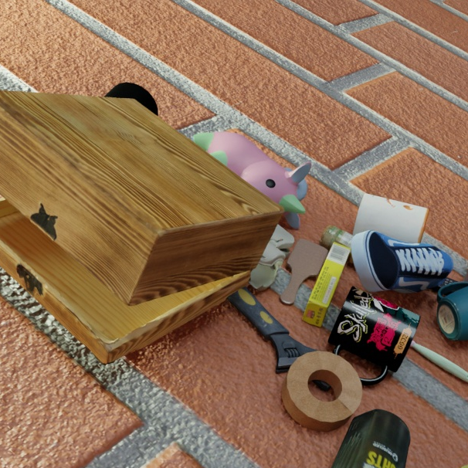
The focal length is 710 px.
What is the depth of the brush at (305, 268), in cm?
103.0
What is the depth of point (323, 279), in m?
1.00
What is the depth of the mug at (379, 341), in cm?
92.6
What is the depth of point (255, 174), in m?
1.05
